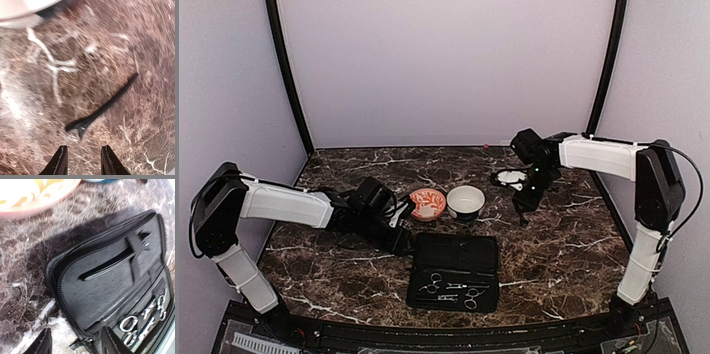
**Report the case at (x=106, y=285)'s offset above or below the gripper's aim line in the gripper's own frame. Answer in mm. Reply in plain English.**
The case at (x=106, y=285) is 16 millimeters up.

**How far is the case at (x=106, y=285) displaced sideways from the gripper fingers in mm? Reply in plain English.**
For the case at (x=106, y=285): 32 millimeters to the right.

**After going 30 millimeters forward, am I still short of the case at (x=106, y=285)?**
yes

